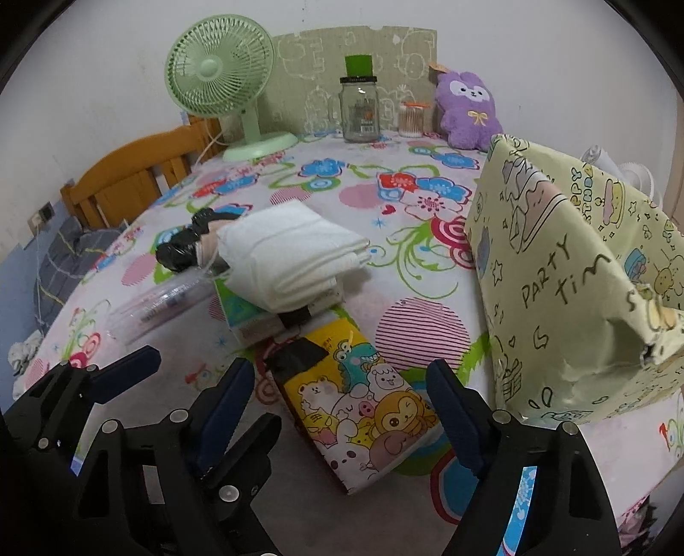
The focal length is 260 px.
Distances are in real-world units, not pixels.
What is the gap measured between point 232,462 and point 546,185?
0.520 ft

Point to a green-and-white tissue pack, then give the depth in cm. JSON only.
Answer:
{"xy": [240, 312], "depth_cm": 14.2}

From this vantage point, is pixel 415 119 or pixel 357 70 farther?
pixel 415 119

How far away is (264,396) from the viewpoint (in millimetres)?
131

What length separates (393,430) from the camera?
9.0cm

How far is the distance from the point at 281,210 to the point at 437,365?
5.68 inches

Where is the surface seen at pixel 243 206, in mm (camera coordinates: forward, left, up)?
(297, 119, 106)

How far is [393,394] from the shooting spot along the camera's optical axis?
0.101m

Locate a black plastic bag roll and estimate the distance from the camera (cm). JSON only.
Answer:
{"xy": [184, 247], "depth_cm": 18.6}

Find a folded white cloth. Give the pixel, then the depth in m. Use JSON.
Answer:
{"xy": [290, 257], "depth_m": 0.128}

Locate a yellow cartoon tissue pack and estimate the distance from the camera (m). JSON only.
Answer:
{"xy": [367, 406], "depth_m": 0.099}

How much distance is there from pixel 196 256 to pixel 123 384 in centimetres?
11.6

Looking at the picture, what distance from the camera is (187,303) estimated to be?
18.0 centimetres

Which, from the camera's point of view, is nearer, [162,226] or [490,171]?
[490,171]

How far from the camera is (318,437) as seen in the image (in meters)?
0.092

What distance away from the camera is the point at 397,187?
288mm

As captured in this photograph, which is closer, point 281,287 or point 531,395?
point 531,395

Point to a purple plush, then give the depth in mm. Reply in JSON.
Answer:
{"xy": [468, 111], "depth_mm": 381}

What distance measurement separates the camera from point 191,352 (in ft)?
0.504

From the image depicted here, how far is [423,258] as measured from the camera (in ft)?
0.644

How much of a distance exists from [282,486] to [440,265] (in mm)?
178

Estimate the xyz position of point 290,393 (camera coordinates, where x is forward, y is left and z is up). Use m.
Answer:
(0.107, 0.022, -0.044)
